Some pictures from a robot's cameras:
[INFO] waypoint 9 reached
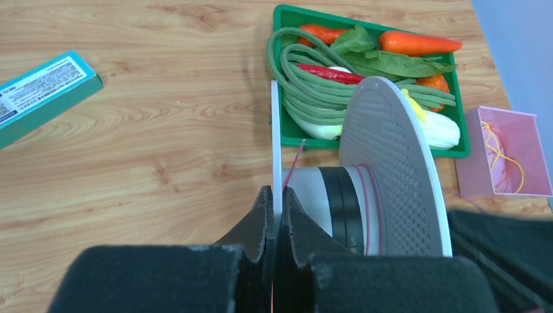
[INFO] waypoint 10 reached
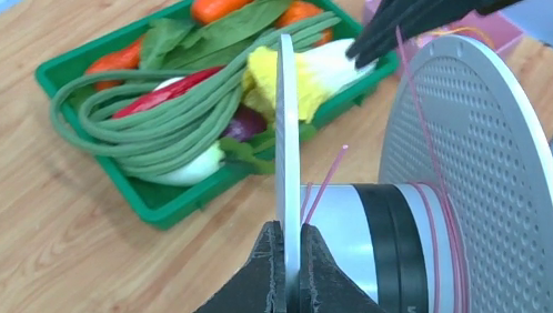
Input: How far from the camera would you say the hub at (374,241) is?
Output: The hub at (374,241) sits about 16.1 cm away.
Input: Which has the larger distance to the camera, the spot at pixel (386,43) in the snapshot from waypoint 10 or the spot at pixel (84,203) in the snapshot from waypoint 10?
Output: The spot at pixel (84,203) in the snapshot from waypoint 10 is the more distant one.
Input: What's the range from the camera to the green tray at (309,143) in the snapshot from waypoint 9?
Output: The camera is 42.5 cm from the green tray at (309,143) in the snapshot from waypoint 9.
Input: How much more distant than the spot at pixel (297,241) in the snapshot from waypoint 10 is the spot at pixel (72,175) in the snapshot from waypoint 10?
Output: It's 44.3 cm farther away.
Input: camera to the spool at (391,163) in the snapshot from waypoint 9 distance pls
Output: The camera is 15.0 cm from the spool at (391,163) in the snapshot from waypoint 9.
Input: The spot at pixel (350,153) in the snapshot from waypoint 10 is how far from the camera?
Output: Somewhere near 60.0 cm.
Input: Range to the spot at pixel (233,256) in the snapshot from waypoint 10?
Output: The spot at pixel (233,256) in the snapshot from waypoint 10 sits about 51.7 cm away.
